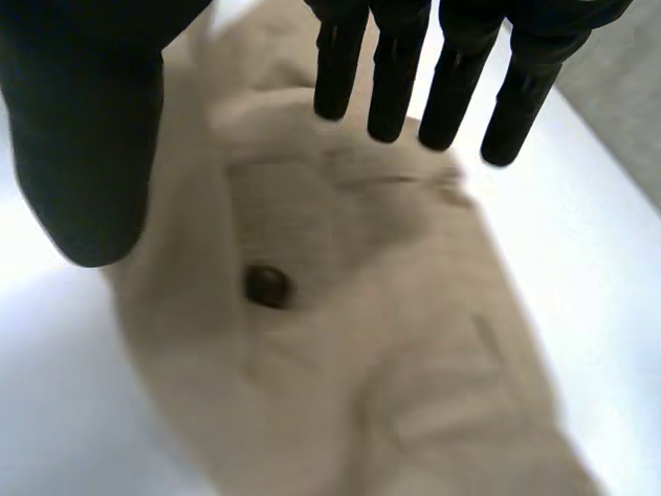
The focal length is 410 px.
Query: Taking depth into account, what's the distance between the spot at [440, 366] and the spot at [626, 320]?
Result: roughly 25.0 cm
Query: Please identify which of the spot at [20, 387] and the spot at [565, 237] is nearest the camera.
Result: the spot at [20, 387]
Query: From where this photo was taken, how far away is the spot at [626, 320]?
Result: roughly 38.8 cm
Query: Out of the spot at [612, 385] and the spot at [440, 366], which one is the farther away?
Result: the spot at [612, 385]
Query: How far off is the spot at [378, 389] from whoever took this picture?
Result: roughly 22.9 cm
